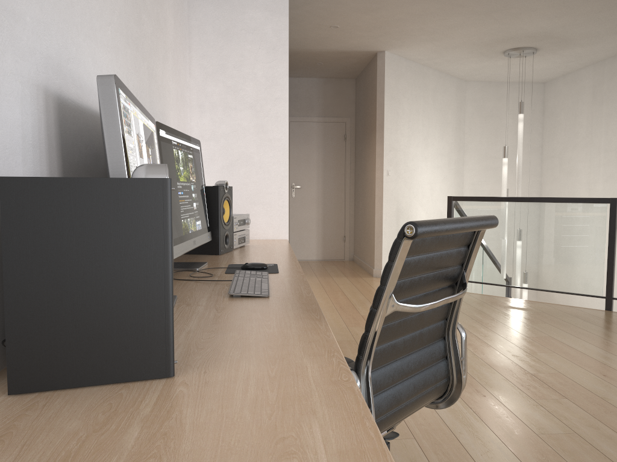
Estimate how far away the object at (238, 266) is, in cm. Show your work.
Opposite edges: (226, 269), (278, 268)
True span ~ 20.4 cm
Span in pixels = sqrt((278 - 226)**2 + (269 - 268)**2) = 52 px
Focal length ~ 530 px
Depth = focal length * true span / span in pixels = 530 * 20.4 / 52 = 207.9 cm
